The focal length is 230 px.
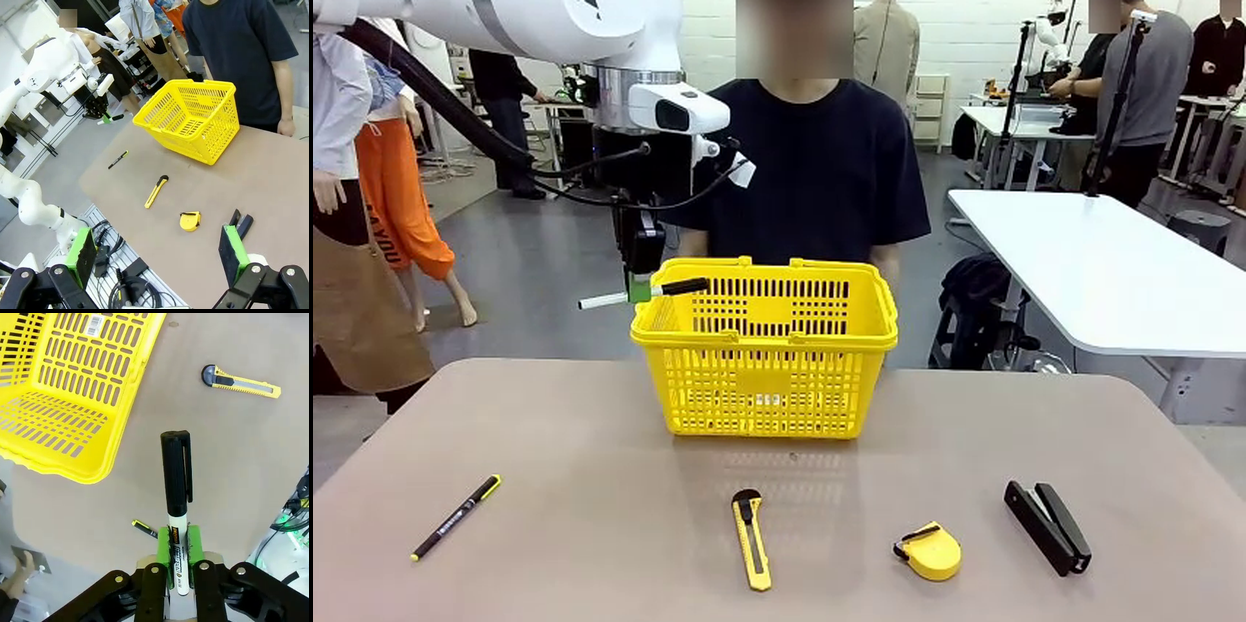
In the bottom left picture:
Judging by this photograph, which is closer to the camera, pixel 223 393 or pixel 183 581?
pixel 183 581

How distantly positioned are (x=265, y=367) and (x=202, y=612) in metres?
0.398

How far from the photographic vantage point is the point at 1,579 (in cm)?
189.8

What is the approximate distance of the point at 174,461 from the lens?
0.118m

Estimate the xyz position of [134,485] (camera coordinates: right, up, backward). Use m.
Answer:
(-0.040, -0.036, -0.458)

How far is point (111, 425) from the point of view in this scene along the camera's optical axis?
1.160ft

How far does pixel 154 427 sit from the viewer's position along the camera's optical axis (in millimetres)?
408

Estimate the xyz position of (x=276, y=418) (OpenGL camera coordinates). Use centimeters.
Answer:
(22.4, 9.2, -38.2)

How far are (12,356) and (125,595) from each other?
394 mm

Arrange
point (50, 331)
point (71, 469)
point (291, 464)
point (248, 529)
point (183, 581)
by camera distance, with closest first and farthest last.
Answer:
point (183, 581)
point (71, 469)
point (50, 331)
point (291, 464)
point (248, 529)

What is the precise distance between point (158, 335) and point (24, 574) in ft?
6.941

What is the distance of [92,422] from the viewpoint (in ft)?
1.133

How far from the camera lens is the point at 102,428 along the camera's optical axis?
1.099 ft

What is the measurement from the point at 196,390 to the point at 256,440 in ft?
0.485

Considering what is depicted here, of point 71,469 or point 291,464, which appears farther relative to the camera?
point 291,464

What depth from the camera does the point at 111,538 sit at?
52.0cm

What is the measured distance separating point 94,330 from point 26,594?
9.284ft

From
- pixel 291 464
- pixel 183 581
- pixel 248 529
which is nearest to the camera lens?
pixel 183 581

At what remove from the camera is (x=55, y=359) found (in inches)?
14.15

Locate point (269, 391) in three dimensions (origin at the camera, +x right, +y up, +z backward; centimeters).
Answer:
(20.0, 13.4, -35.8)

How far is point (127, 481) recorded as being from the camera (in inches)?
17.91

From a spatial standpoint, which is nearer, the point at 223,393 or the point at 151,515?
the point at 223,393

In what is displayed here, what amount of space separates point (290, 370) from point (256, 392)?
0.084m
